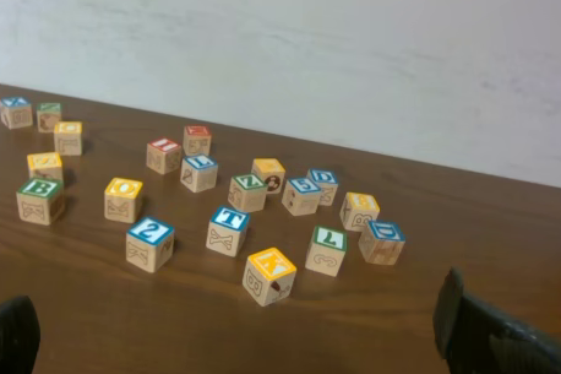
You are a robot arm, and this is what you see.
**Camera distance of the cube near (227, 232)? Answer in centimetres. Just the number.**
35.0

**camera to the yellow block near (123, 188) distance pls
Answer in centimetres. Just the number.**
37.7

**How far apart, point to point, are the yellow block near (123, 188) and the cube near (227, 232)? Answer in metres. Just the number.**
0.109

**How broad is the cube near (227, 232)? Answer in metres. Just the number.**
0.031

